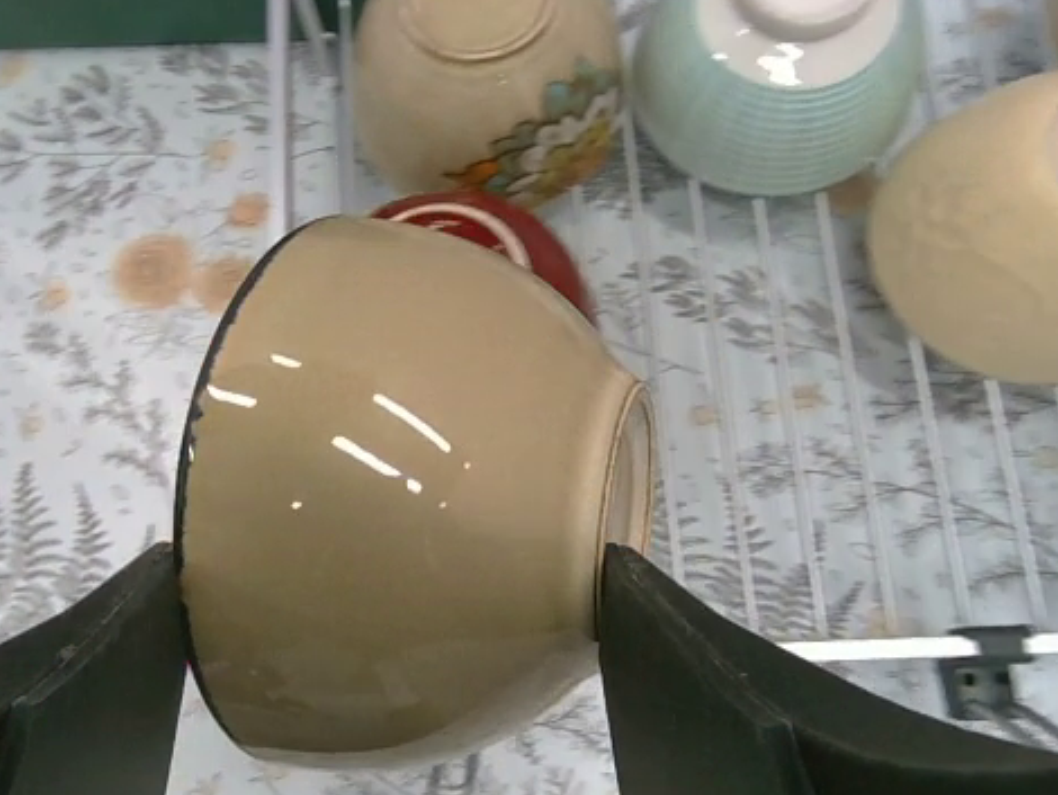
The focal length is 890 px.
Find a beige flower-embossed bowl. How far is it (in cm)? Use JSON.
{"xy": [415, 467], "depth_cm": 13.1}
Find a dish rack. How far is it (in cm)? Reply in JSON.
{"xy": [870, 501], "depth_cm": 35.2}
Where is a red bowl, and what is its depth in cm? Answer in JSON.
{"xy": [485, 219], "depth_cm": 29.1}
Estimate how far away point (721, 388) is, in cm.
37.4
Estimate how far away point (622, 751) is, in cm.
12.7
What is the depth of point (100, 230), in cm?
44.1
